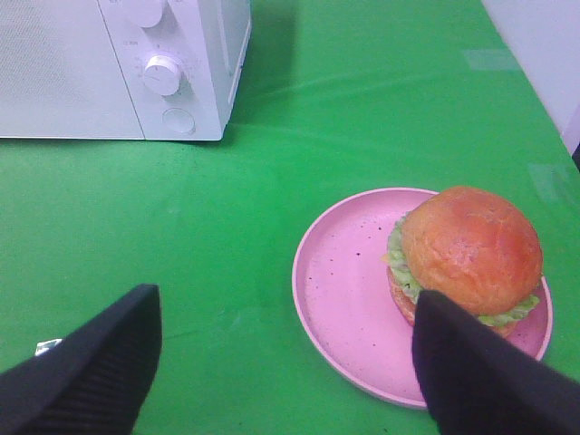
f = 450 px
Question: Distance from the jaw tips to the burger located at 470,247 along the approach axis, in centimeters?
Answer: About 16.5 cm, forward only.

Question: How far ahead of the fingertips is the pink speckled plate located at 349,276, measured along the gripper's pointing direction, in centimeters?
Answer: 26.0 cm ahead.

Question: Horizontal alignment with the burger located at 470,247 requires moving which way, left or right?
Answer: Confirmed: right.

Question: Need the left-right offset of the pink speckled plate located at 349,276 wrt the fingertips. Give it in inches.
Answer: Probably 2.3 in right.

